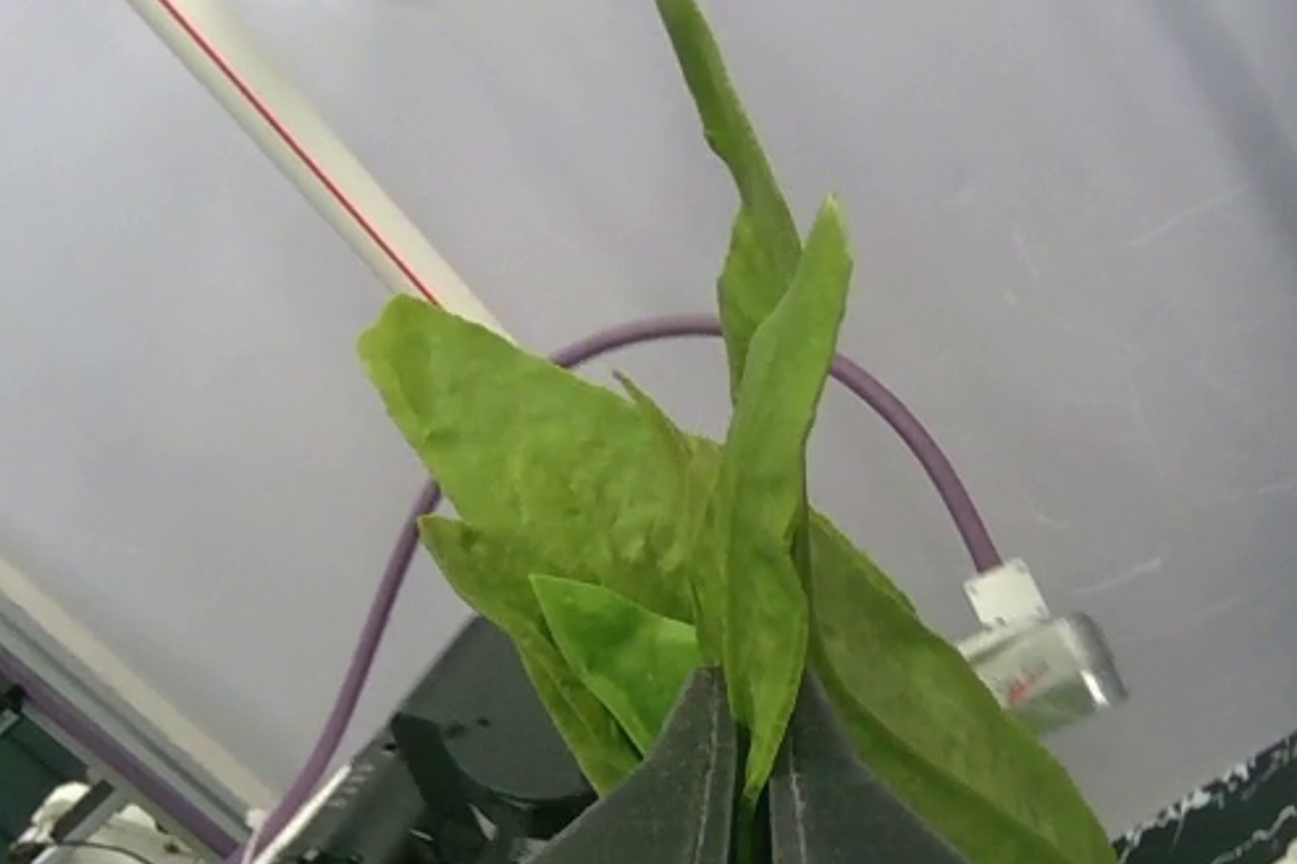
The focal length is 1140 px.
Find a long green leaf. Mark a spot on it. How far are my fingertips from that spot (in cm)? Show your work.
Where the fingertips would meet: at (756, 691), depth ~ 14.9 cm
Long green leaf: at (634, 649), depth ~ 14.4 cm
Forward = object depth - fingertip depth = 14.4 - 14.9 = -0.5 cm
Right of the fingertips ~ -1.5 cm
Down from the fingertips ~ -0.6 cm
Distance = sqrt(forward**2 + right**2 + down**2) = sqrt((-0.5)**2 + (-1.5)**2 + (-0.6)**2) = 1.7 cm
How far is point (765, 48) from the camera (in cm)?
60.6
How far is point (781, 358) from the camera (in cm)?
12.0
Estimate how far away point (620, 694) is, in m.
0.14
